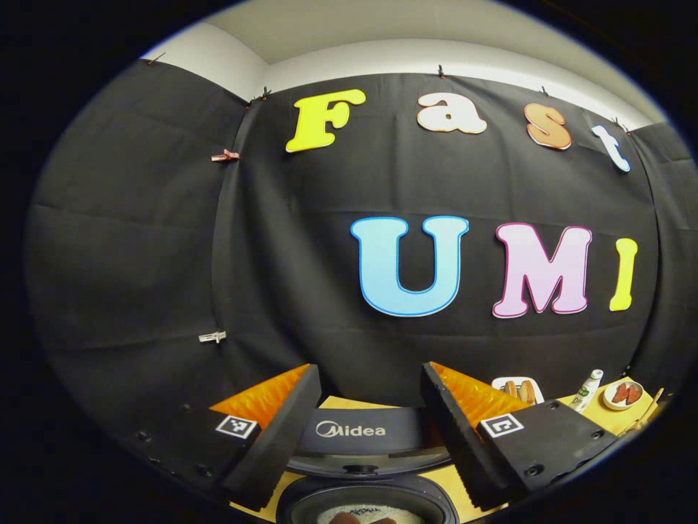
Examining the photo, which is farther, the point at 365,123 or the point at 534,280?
the point at 365,123

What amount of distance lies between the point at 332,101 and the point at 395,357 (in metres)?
1.05

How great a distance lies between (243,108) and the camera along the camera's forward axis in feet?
2.50

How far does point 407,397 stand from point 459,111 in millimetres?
1102

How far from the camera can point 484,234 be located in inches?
22.24

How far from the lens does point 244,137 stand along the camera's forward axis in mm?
769

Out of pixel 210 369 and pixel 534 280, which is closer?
pixel 534 280

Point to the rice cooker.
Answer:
[363, 466]

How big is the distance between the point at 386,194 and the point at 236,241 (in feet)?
1.76

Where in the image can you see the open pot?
(369, 506)

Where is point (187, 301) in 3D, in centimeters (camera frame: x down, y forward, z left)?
(14.1, 61.4, 52.8)

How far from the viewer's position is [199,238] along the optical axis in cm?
67.2

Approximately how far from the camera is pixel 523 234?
52.3cm

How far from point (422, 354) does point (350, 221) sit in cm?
49.2

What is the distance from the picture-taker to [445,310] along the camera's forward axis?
0.59 meters

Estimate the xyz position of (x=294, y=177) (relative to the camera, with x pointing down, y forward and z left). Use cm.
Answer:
(-32.5, 72.6, 19.1)

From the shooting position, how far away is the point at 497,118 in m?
0.53

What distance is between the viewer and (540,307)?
1.635 feet

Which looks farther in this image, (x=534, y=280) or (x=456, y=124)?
(x=456, y=124)
